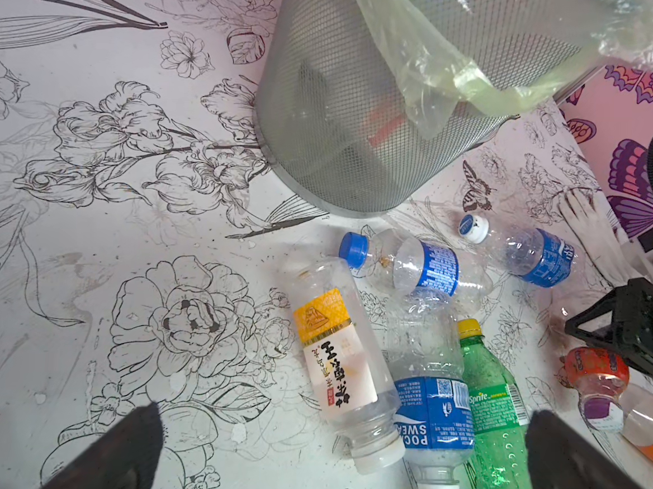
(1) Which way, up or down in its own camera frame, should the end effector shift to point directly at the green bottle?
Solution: down
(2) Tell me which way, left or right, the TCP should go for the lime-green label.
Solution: right
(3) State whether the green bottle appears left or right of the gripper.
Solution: right
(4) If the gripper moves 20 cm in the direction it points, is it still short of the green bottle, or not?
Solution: nope
